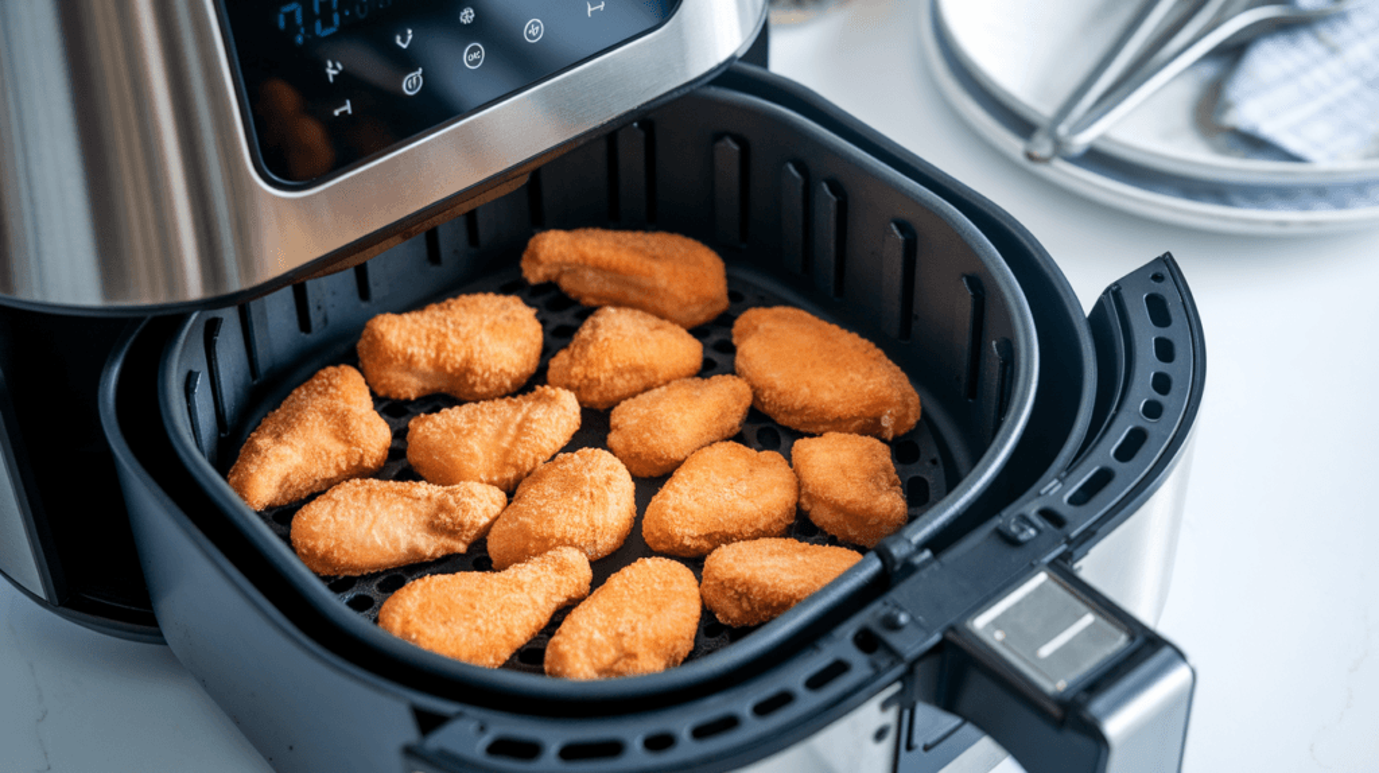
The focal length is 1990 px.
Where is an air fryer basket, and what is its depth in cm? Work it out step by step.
Position in the image: (694, 193)
Edge pixels: (163, 385), (1003, 270)
Size in the image = √((1003 - 163)² + (385 - 270)²) = 848 px
Physical size ≈ 24.8 cm
Distance = focal length · physical size / size in the image = 1990 · 24.8 / 848 = 58.2 cm
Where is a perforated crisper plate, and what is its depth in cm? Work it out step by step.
Position in the image: (591, 435)
Edge pixels: (261, 513), (923, 424)
Size in the image = √((923 - 261)² + (513 - 424)²) = 668 px
Physical size ≈ 19.0 cm
Distance = focal length · physical size / size in the image = 1990 · 19.0 / 668 = 56.6 cm
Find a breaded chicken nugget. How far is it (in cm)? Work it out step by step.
Position in the image: (392, 524)
Edge pixels: (292, 540), (505, 504)
Size in the image = √((505 - 292)² + (540 - 504)²) = 216 px
Physical size ≈ 5.7 cm
Distance = focal length · physical size / size in the image = 1990 · 5.7 / 216 = 52.5 cm
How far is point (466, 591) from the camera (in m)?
0.503
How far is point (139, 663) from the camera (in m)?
0.546
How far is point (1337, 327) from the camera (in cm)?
64.3
